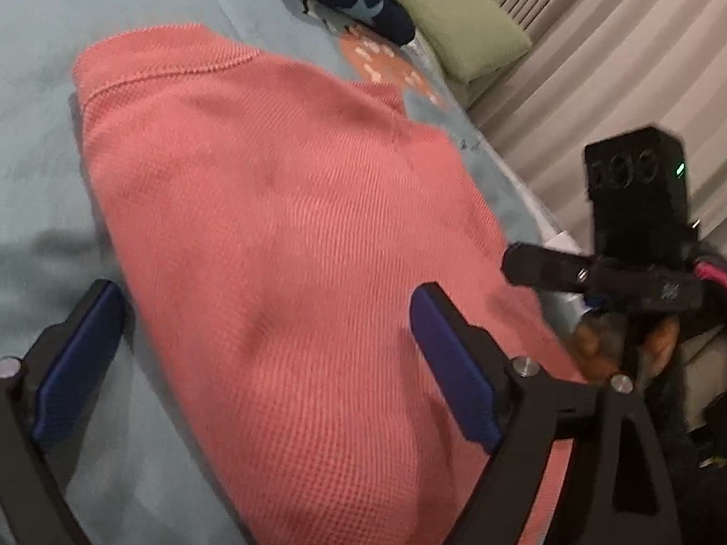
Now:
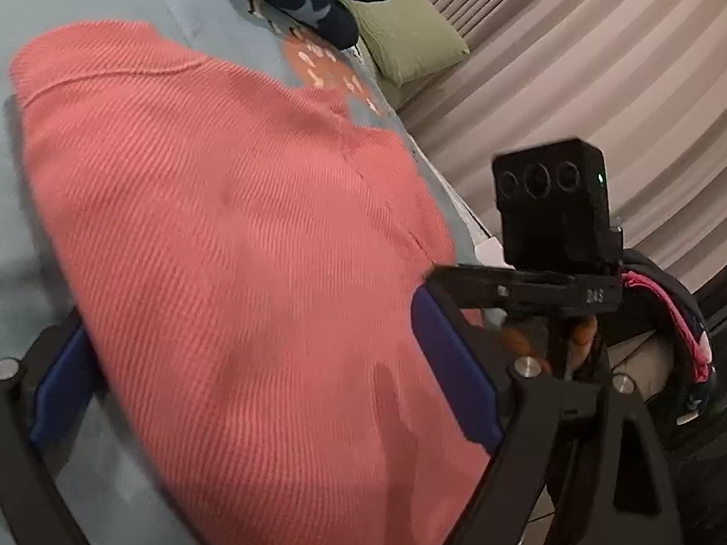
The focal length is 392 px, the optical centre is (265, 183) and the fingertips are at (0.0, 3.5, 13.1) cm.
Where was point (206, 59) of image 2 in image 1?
[258, 53]
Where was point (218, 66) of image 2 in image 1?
[270, 60]
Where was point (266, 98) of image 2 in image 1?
[319, 90]
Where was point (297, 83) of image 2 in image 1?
[353, 77]
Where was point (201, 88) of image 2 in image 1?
[253, 81]
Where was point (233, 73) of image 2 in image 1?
[286, 66]
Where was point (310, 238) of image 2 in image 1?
[355, 221]
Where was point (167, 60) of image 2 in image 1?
[219, 57]
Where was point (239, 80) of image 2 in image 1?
[291, 73]
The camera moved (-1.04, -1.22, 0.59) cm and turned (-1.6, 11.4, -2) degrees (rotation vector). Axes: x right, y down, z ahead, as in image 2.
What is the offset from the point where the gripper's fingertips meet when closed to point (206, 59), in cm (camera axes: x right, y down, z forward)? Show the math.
Match in image 1: (258, 53)
Lens distortion: small
Without the rotation = (258, 53) rotated by (1.6, -11.4, 2) degrees = (183, 36)
Parallax in x = 183 − 206 = -23 px
Pixels from centre = 183 − 265 = -82 px
Depth = (focal length × move right − pixels from centre × move ahead) ÷ parallax = (392 × (-1.04) − (-82) × 0.59) ÷ (-23) = (-407.68 − (-48.38)) ÷ (-23) = -359.3 ÷ (-23) = 15.6 cm
Right of the camera ≈ -2.5 cm
Down from the camera ≈ -5.2 cm
Offset = (right, down, depth) − fingertips = (-2.5, -5.2, 15.6) − (0.0, 3.5, 13.1) = (-2.5, -8.7, 2.5) cm
Is that point where the fingertips would close? no
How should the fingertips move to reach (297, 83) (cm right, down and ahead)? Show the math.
Match in image 1: (353, 77)
Lens distortion: too large to triangulate
Depth ≈ 26.3 cm
Right of the camera ≈ 2.2 cm
Down from the camera ≈ -6.9 cm
Offset = (right, down, depth) − fingertips = (2.2, -6.9, 26.3) − (0.0, 3.5, 13.1) = (2.2, -10.4, 13.2) cm
Is that point where the fingertips would close? no
